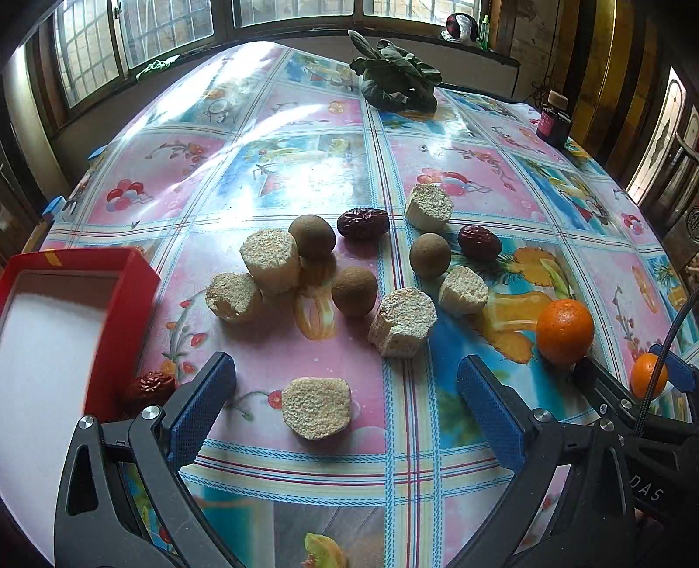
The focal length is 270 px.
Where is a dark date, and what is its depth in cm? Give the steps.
Location: (362, 223)
Edges: (337, 223), (389, 223)
Size in pixels = 389 - 337 = 52 px
Real size ≈ 3.0 cm
Distance from the camera = focal length · real size / size in pixels = 270 · 3.0 / 52 = 15.6 cm
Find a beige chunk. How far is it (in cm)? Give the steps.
Location: (404, 320)
Edges: (383, 356), (420, 290)
Size in pixels = √((420 - 383)² + (356 - 290)²) = 76 px
Real size ≈ 3.3 cm
Distance from the camera = focal length · real size / size in pixels = 270 · 3.3 / 76 = 11.7 cm
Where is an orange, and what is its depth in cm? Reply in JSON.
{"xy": [564, 326], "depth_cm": 9.5}
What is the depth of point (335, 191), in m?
0.184
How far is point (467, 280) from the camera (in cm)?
12.5
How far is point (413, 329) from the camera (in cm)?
10.5
